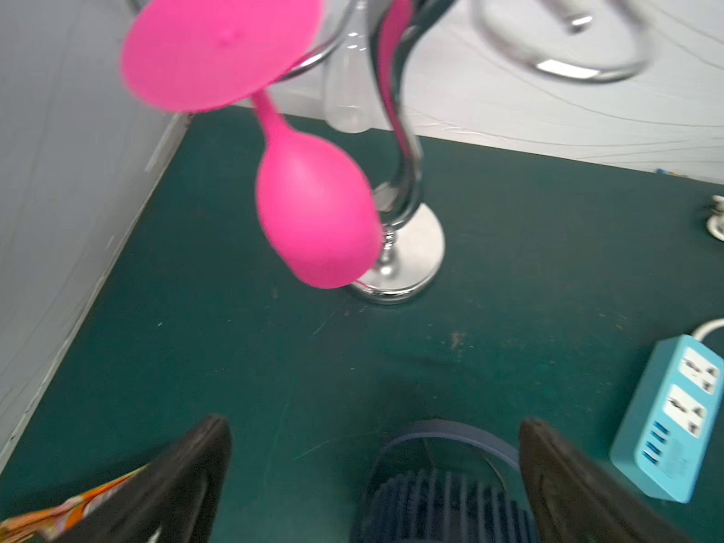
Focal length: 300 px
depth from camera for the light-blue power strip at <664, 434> Its depth is about 28.9 centimeters.
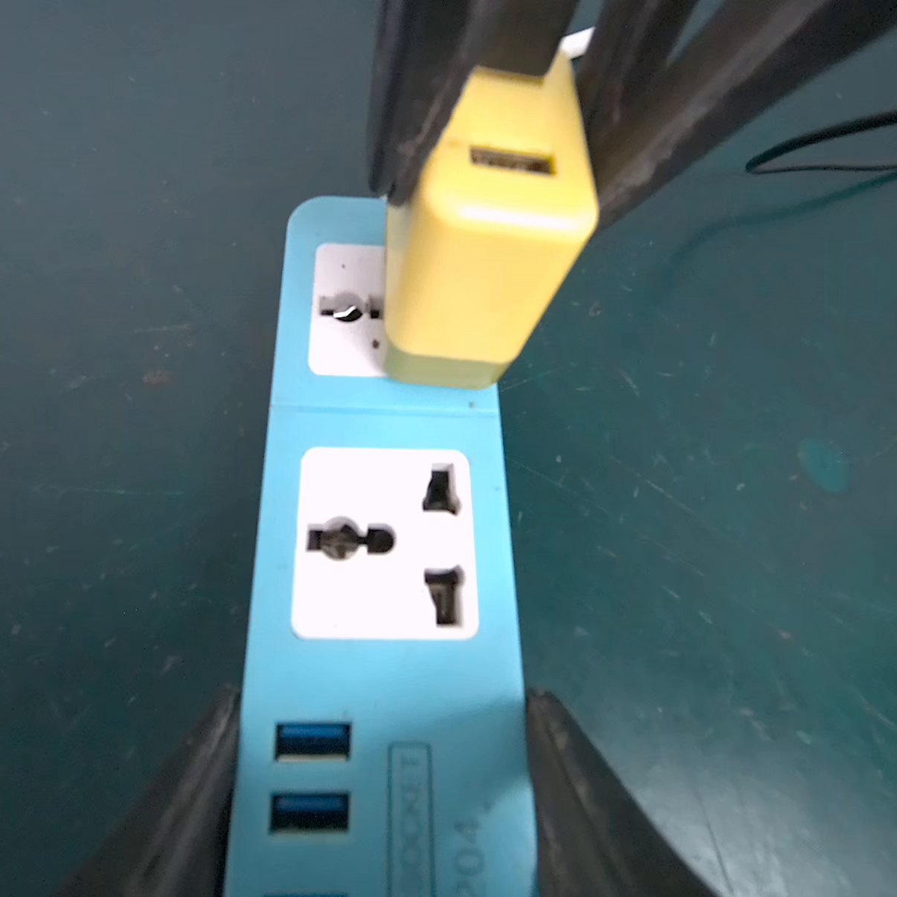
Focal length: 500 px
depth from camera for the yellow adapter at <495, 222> Its depth is about 6.7 centimeters.
